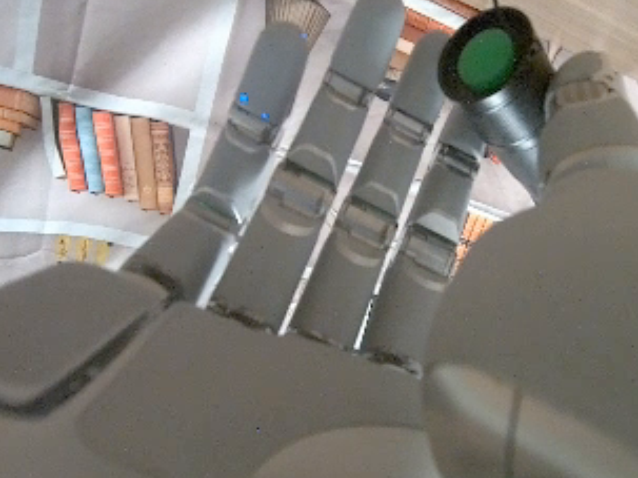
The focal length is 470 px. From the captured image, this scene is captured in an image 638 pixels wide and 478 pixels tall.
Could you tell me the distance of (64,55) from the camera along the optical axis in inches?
21.56

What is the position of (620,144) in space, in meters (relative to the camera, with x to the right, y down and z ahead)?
(0.056, -0.016, 0.081)

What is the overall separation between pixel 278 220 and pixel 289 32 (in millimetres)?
49

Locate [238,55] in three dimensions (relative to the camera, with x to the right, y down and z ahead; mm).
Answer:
(-93, -204, 573)

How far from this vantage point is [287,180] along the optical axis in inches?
4.82

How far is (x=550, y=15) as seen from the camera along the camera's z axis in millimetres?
507

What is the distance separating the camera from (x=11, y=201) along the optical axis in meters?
0.588

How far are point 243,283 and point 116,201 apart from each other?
1.818 ft

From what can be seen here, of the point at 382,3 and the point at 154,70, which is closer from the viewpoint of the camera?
the point at 382,3

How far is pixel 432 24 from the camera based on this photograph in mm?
594

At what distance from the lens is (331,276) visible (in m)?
0.119

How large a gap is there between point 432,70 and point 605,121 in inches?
2.31

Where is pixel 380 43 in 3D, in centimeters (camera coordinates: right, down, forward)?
(1.8, -5.1, 13.0)

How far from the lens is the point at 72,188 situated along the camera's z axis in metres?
0.596

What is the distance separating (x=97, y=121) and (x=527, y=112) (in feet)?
1.828

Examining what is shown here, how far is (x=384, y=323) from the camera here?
121mm

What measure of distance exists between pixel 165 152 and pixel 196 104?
2.69 inches

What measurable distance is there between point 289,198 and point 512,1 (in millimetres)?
507

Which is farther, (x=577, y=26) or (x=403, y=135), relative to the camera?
(x=577, y=26)

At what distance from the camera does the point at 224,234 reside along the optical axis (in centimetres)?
11.8
